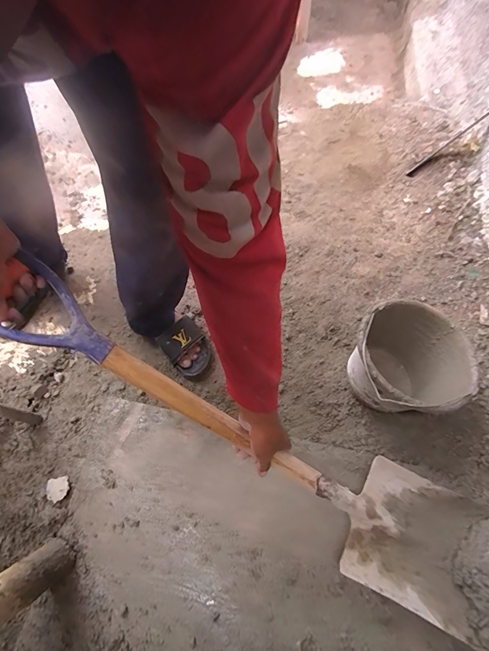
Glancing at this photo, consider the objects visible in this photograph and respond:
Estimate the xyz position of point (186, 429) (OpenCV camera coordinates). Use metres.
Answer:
(-0.133, 0.238, 0.752)

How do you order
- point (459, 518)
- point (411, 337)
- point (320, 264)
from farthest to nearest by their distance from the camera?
point (320, 264) → point (411, 337) → point (459, 518)

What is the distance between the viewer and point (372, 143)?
1.30 meters

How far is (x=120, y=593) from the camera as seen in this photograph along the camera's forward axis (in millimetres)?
584

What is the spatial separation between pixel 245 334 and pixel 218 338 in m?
0.05

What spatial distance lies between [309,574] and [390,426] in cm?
34.2

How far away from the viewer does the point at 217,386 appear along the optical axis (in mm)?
829

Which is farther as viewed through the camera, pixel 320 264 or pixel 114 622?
pixel 320 264

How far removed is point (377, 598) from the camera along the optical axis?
585 millimetres

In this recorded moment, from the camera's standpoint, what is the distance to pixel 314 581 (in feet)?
1.98

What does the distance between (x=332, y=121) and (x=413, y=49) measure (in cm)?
57.3

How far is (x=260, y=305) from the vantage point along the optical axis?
338 millimetres

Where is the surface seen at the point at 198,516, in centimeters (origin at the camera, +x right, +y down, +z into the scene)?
(-9.4, 38.6, 65.1)

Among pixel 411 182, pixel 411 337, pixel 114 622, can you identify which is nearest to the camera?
pixel 114 622

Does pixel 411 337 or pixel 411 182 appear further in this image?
pixel 411 182

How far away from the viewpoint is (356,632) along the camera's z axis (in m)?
0.56

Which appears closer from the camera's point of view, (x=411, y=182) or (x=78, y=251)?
(x=78, y=251)

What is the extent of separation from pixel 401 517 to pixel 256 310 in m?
0.58

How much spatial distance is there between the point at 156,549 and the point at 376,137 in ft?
4.71

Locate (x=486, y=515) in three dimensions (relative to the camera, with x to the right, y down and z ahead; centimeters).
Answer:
(45.7, 36.2, 63.9)

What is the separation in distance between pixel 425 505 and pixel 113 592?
0.63 m

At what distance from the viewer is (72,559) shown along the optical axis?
599 mm

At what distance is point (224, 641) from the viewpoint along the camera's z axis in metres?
0.55
